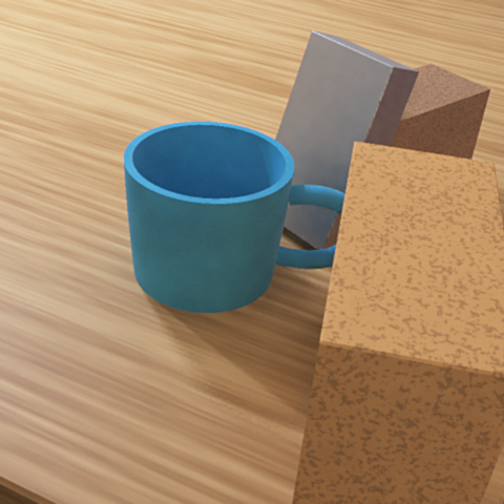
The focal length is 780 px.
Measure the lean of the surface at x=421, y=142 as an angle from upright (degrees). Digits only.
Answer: 0
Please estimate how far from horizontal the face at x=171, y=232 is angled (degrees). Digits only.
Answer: 87
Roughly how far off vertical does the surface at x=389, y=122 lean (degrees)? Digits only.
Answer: 0
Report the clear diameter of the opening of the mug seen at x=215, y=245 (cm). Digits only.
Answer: 7.5
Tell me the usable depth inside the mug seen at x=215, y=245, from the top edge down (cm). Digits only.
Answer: 6.5
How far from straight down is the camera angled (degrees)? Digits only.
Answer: 55
